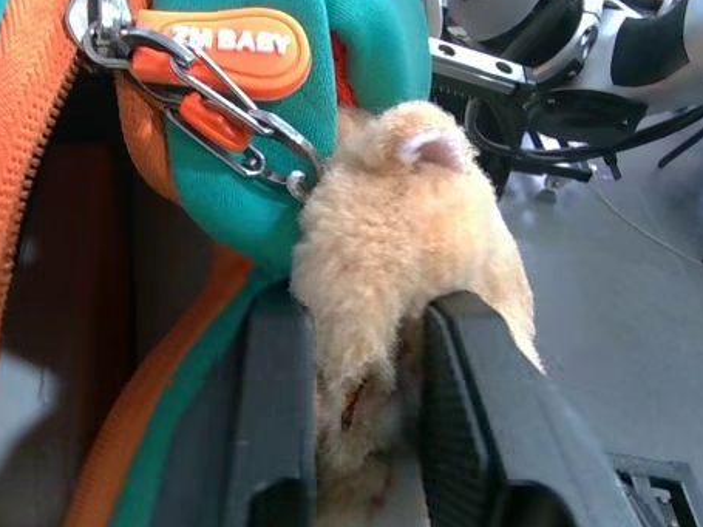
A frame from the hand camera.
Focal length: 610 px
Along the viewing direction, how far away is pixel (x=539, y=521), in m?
Its depth is about 0.062 m.

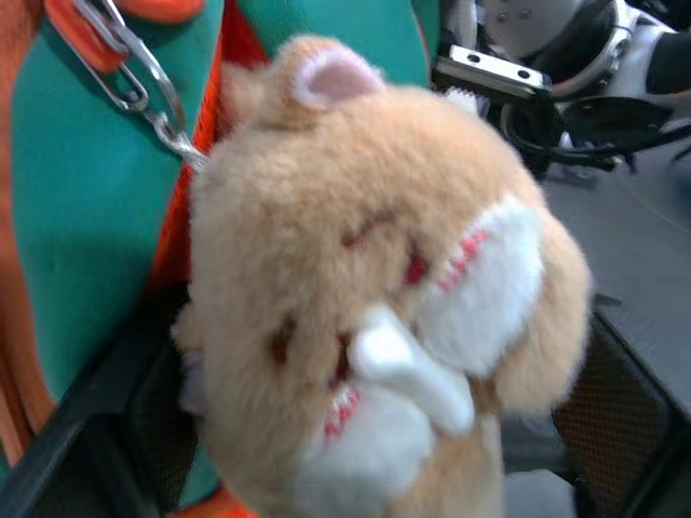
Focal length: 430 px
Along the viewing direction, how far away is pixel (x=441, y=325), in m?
Its depth is about 0.062 m.

